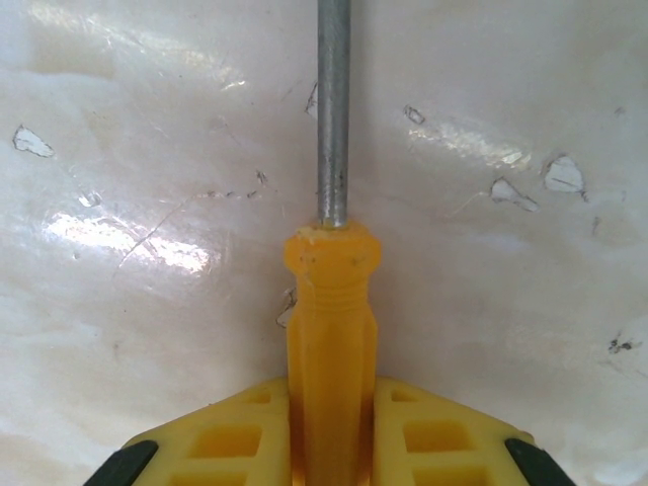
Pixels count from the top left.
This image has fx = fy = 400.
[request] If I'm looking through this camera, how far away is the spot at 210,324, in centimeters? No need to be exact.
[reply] Approximately 9 cm
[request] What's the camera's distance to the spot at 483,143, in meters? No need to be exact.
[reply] Approximately 0.07 m
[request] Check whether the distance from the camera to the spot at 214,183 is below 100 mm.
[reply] Yes
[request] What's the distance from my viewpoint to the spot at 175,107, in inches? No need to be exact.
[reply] Approximately 3 in
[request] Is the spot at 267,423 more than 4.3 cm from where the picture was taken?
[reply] Yes
